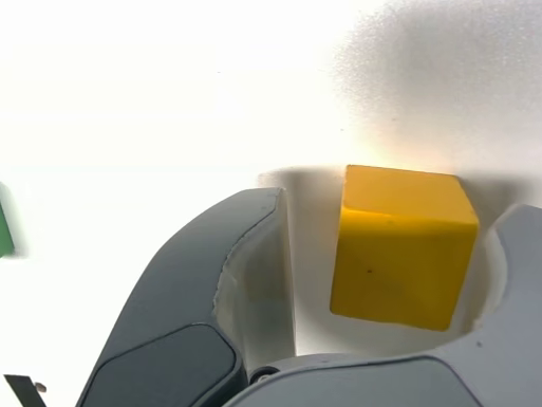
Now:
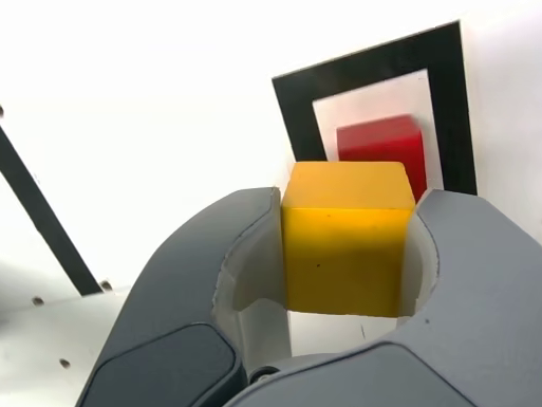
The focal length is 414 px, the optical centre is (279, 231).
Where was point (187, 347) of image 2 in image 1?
on the gripper
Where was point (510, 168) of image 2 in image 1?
out of view
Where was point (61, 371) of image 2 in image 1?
out of view
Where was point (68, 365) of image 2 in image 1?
out of view
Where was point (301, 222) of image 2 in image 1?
moved
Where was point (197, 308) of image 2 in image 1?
on the gripper
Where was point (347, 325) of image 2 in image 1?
out of view
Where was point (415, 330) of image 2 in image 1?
on the gripper
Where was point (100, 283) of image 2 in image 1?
out of view
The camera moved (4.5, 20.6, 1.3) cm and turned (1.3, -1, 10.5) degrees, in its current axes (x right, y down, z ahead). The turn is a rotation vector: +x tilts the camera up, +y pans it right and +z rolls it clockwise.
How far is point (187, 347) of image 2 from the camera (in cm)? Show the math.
Same point in image 1: it moves with the camera, so can't triangulate
Depth ≈ 7.2 cm
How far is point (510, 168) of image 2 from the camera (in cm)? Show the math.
Same point in image 1: out of view, so can't triangulate
Depth ≈ 23.2 cm
